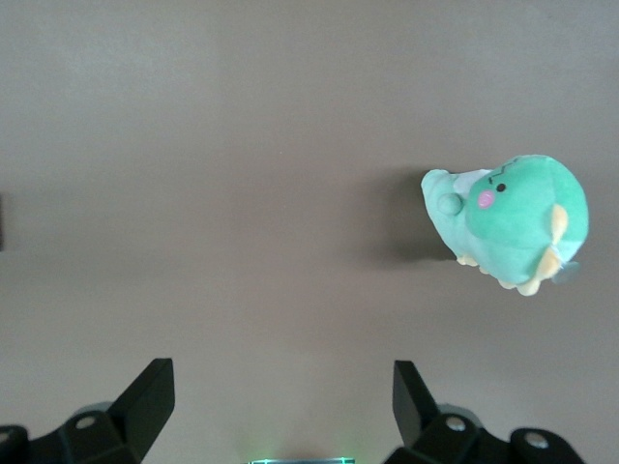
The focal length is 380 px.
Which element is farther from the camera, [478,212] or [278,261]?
[278,261]

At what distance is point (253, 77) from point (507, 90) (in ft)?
1.01

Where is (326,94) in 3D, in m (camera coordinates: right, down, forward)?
(0.017, -0.168, 0.451)

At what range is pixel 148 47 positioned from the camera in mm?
430

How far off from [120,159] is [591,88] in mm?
593

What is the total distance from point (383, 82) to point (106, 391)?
23.83 inches

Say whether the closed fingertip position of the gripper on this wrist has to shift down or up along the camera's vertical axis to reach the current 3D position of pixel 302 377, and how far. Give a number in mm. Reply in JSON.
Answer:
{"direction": "down", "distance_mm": 165}

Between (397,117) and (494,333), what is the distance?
35.8 cm

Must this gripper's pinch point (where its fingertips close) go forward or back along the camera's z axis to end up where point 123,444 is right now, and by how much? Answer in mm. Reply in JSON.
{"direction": "back", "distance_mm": 55}

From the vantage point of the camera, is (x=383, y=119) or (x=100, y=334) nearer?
(x=383, y=119)

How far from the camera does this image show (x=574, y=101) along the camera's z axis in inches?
18.18

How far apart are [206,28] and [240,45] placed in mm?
42

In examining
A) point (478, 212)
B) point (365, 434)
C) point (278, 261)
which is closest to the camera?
point (478, 212)

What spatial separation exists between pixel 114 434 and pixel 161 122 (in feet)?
1.37

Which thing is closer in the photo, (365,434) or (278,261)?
(278,261)

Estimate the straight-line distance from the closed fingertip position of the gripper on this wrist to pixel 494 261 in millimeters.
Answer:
274

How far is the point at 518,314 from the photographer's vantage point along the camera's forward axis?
55.6 cm

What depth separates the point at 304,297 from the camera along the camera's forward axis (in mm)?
537

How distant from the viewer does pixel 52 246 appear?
0.50m

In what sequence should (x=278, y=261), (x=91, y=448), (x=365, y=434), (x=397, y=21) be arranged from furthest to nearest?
(x=365, y=434), (x=278, y=261), (x=397, y=21), (x=91, y=448)

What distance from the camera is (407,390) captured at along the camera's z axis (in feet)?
0.41

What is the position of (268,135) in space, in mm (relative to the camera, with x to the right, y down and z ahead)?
(-54, -121, 465)

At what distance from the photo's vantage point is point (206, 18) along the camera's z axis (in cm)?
42.2

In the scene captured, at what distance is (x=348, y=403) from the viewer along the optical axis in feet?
1.97

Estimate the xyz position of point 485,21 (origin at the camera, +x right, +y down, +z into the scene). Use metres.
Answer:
(0.201, -0.247, 0.431)

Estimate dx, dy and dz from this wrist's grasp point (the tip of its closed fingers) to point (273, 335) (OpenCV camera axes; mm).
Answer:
(-47, 93, 393)

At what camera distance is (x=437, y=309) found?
550mm
